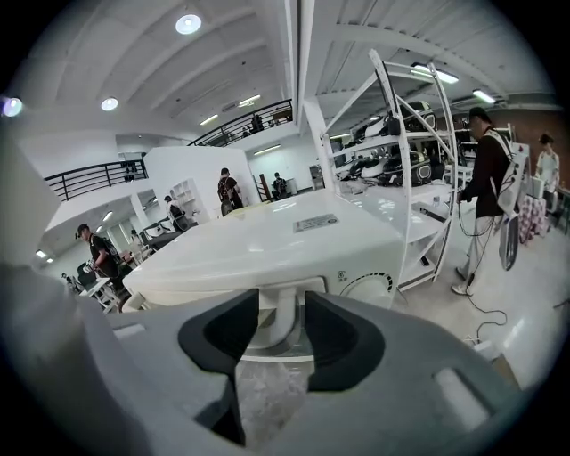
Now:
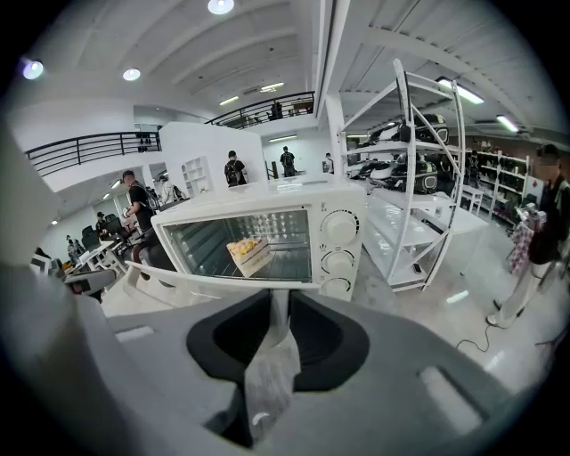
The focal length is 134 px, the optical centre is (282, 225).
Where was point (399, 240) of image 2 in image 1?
[404, 238]
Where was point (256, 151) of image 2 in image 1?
[243, 166]
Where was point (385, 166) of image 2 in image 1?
[375, 162]
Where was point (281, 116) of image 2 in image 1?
[262, 128]
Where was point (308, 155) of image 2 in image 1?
[294, 163]
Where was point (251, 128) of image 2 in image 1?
[234, 144]
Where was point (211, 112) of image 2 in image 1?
[193, 133]
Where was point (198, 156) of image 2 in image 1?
[185, 179]
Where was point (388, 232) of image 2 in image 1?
[388, 229]
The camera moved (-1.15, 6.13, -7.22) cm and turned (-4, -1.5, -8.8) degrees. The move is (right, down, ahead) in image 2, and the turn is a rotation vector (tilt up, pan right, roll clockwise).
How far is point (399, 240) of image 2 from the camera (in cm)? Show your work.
Match in image 1: (404, 238)
Lens distortion: too large to triangulate
Depth ≈ 85.4 cm
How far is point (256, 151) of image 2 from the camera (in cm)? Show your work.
Match in image 1: (243, 166)
Lens distortion: small
Without the rotation = (243, 166) rotated by (4, 1.5, 8.8) degrees = (256, 150)
Shift in y = 150 - 151 = -1 px, too small to triangulate
Depth ≈ 337.1 cm
